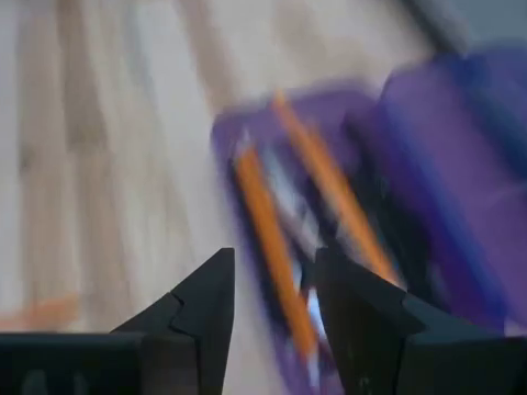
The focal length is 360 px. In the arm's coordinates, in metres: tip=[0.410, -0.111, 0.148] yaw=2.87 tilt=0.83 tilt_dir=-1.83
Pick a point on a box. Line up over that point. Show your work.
Box: at (337, 108)
Where the gripper would land: (261, 329)
Gap right in the picture ~ 0.065 m
Gap up in the picture ~ 0.169 m
Picture right, in the arm's axes = (cos(yaw), sin(yaw)) = (cos(2.87), sin(2.87)) = (-0.963, 0.268)
Picture up, in the arm's axes = (-sin(yaw), cos(yaw)) = (-0.268, -0.963)
Move = gap right * picture right + gap up * picture up = 0.065 * (-0.963, 0.268) + 0.169 * (-0.268, -0.963) = (-0.108, -0.145) m
Goal = tip + move = (0.410, -0.111) + (-0.108, -0.145) = (0.302, -0.256) m
Length of the move = sqrt((-0.108)**2 + (-0.145)**2) = 0.181 m
Lined up already (within 0.02 m)? 0.181 >= 0.02, so no
